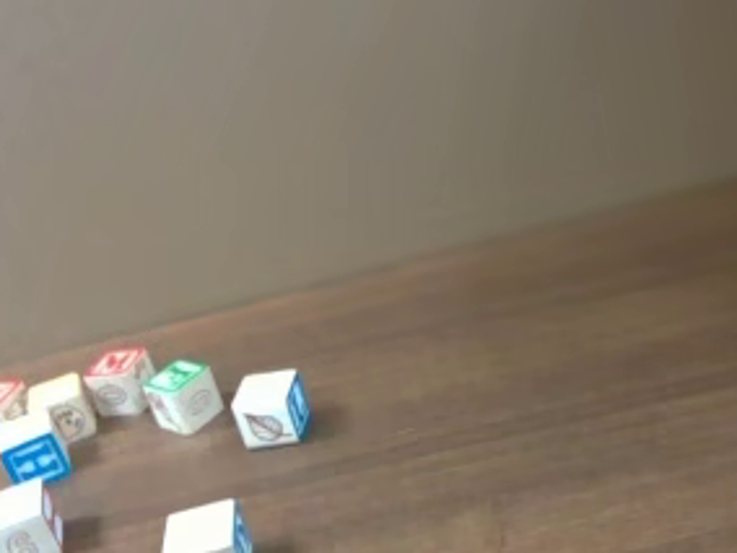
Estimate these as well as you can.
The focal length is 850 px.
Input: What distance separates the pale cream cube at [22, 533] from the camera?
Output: 15.6 in.
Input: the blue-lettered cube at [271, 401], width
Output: 1.5 in.
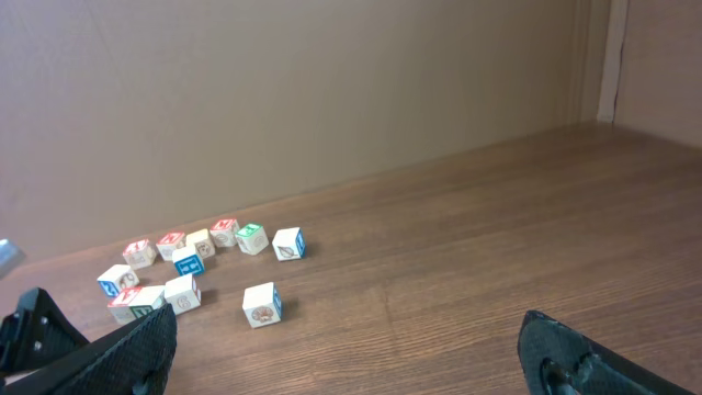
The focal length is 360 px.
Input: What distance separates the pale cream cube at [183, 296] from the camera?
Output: 15.6 in.
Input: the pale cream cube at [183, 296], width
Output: 1.4 in.
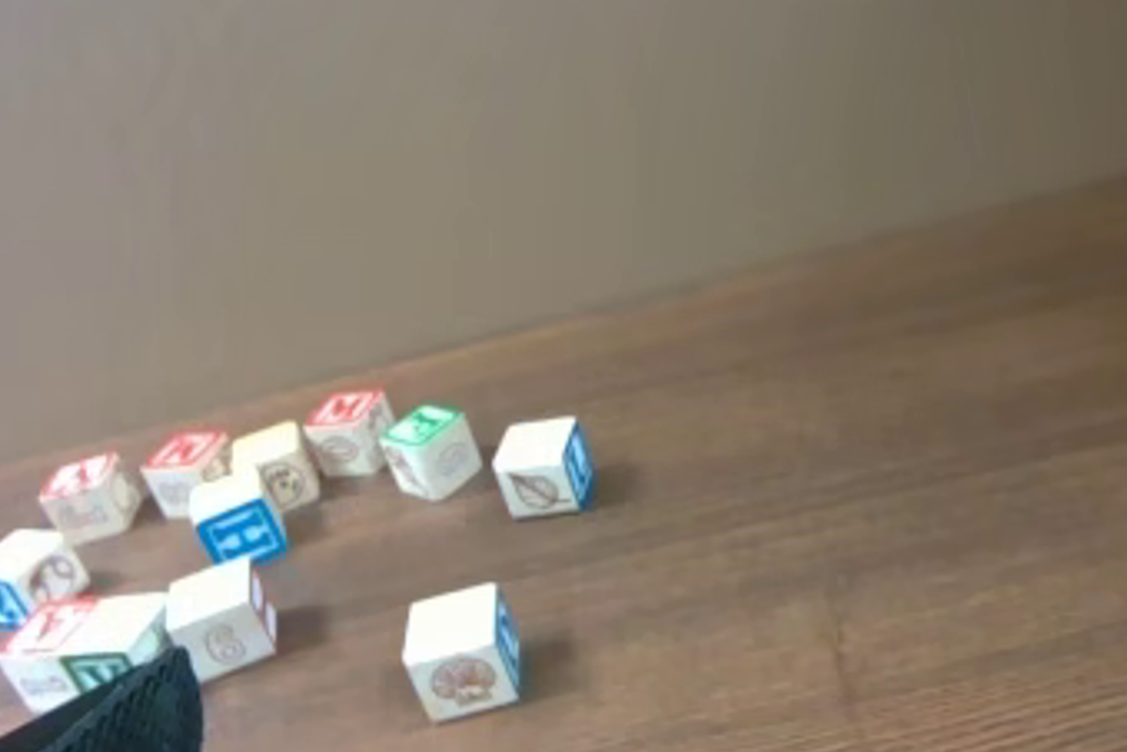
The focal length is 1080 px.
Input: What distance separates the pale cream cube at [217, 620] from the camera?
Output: 15.5 in.
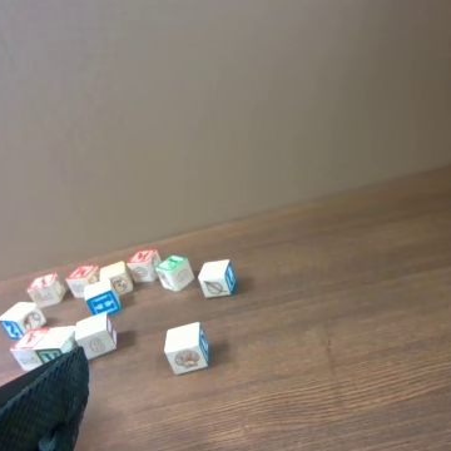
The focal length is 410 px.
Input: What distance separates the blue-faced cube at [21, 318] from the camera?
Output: 17.9 in.
